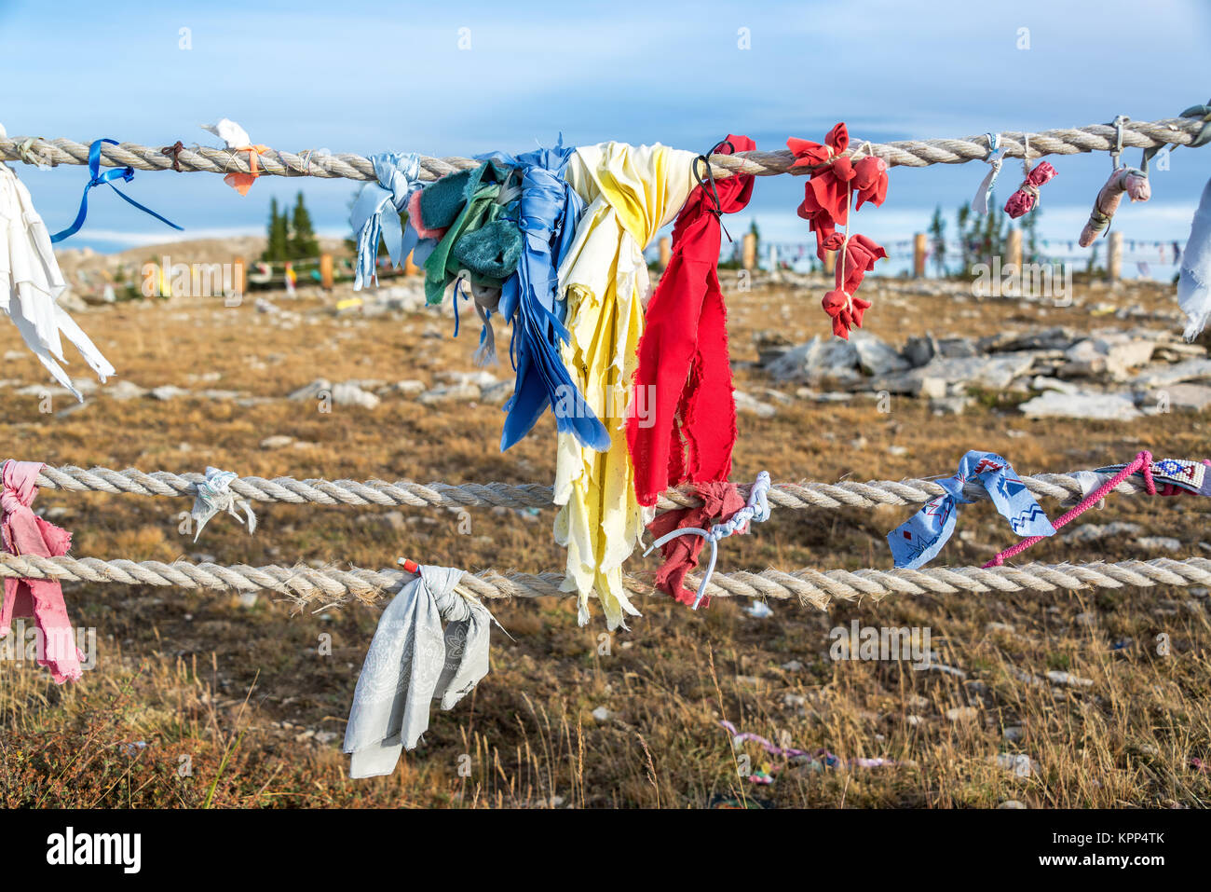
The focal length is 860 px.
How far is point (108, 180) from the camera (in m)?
2.383
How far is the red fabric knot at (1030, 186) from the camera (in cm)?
209.0
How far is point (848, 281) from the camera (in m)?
2.090
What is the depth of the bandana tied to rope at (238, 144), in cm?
228.5
